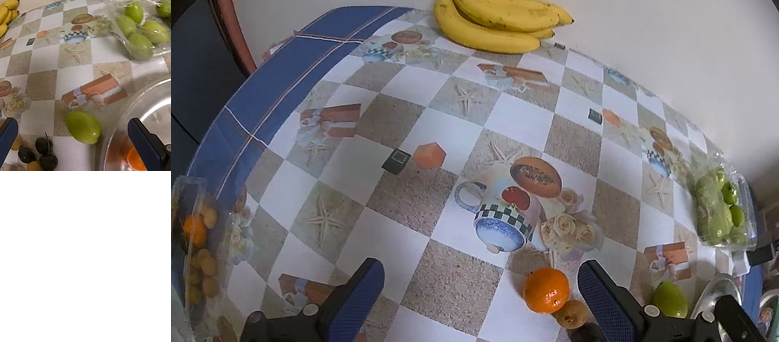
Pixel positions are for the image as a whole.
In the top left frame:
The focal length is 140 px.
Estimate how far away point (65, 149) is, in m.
0.193
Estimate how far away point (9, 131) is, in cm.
9.0
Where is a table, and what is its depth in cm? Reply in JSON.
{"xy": [45, 83], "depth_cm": 25.9}
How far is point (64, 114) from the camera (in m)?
0.220
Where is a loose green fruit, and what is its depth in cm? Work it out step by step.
Location: (84, 127)
Endpoints: (76, 140), (89, 114)
Size in the image = sqrt((89 - 76)**2 + (140 - 114)**2) = 29 px
Actual size ~ 3.8 cm
Depth = focal length * actual size / size in the image = 140 * 3.8 / 29 = 18.3 cm
